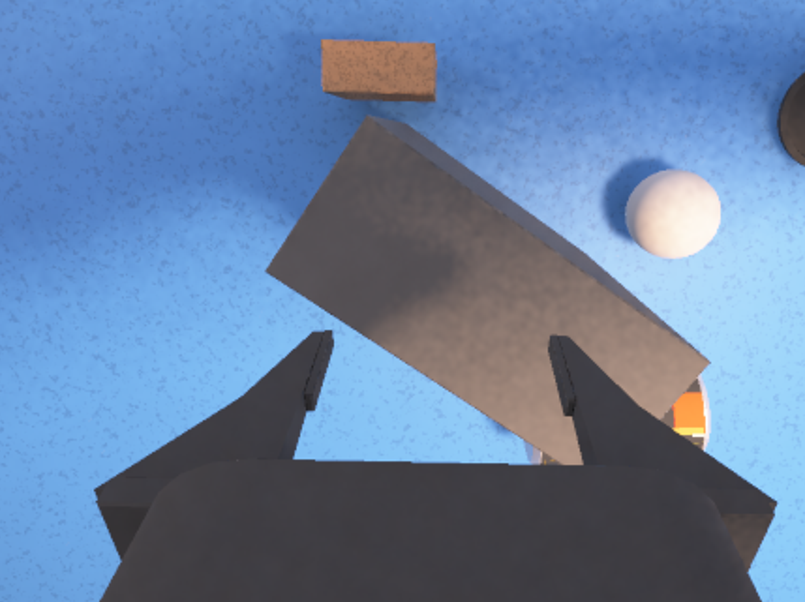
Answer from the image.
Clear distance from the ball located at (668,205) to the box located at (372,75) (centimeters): 13.8
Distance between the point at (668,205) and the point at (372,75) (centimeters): 18.7
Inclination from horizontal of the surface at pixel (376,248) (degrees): 0
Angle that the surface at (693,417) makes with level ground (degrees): 16
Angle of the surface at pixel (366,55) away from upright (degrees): 90
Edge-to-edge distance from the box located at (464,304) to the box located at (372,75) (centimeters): 1.4
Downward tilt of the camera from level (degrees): 72
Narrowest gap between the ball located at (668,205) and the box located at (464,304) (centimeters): 2.8
